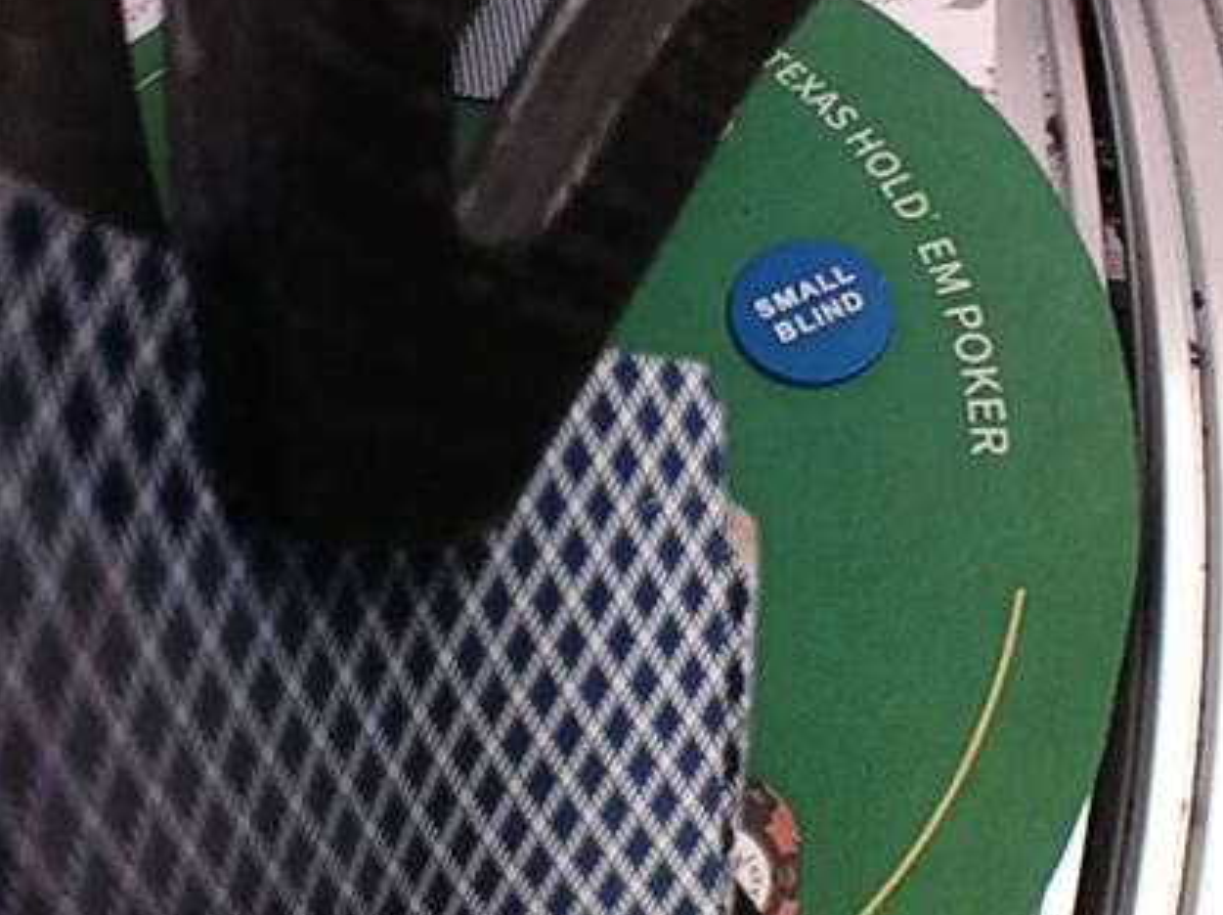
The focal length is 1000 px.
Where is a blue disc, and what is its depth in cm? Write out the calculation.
Location: (813, 306)
Endpoints: (731, 313), (895, 313)
Span in the image = 895 - 731 = 164 px
Physical span ≈ 4.8 cm
Depth = focal length * physical span / span in the image = 1000 * 4.8 / 164 = 29.3 cm
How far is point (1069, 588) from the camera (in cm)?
22.8
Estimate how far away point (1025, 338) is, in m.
0.259
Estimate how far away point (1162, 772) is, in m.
0.202
